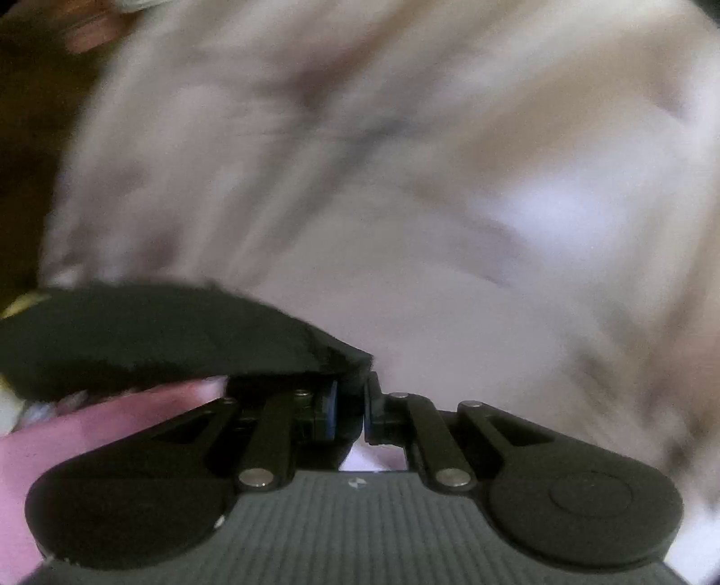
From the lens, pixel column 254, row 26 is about 38.5 centimeters away.
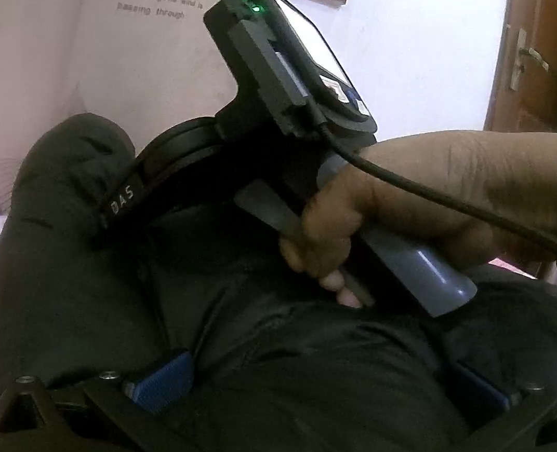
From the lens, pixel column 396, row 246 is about 15.0 centimeters away.
